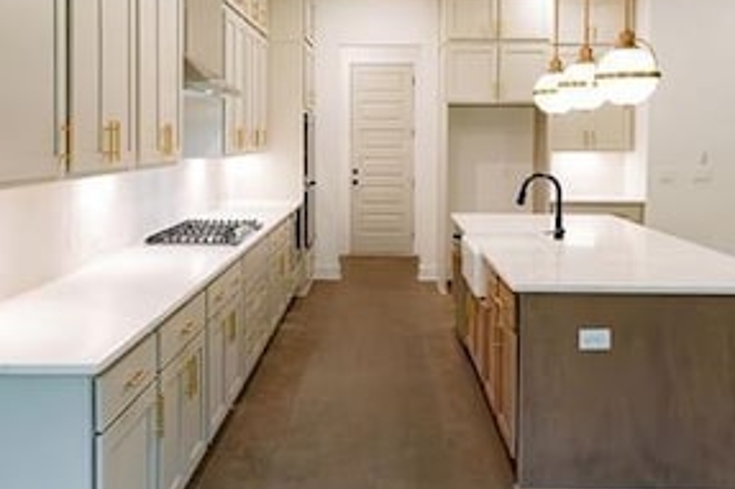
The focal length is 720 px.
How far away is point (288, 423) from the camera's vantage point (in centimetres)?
380

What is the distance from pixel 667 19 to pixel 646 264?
4.15 m

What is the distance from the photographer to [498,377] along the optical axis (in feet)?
11.8

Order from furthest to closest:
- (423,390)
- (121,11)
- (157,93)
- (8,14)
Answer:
1. (423,390)
2. (157,93)
3. (121,11)
4. (8,14)

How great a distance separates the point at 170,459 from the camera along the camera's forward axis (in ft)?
8.88

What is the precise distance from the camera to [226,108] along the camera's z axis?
16.2ft

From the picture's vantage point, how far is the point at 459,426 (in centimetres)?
380

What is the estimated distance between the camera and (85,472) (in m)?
1.99

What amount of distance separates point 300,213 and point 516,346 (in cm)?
338

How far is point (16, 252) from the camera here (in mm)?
2726

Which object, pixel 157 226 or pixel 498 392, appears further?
pixel 157 226

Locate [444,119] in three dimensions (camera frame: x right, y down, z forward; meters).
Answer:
(0.73, -1.22, 6.76)

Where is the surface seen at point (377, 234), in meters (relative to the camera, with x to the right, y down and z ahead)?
(0.11, -0.14, 7.61)

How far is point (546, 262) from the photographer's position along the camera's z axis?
3.42 m

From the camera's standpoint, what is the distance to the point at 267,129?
20.8ft

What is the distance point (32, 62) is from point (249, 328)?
2.35m

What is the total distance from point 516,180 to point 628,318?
15.2 ft

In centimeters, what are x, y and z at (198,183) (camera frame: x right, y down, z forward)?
(-127, -48, 539)

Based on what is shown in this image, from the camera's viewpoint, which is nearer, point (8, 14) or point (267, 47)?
point (8, 14)

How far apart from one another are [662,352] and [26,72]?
2.59m

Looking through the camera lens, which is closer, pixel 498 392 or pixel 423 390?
pixel 498 392

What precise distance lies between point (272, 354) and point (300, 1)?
333 centimetres

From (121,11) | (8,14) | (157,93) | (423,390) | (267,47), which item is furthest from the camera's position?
(267,47)
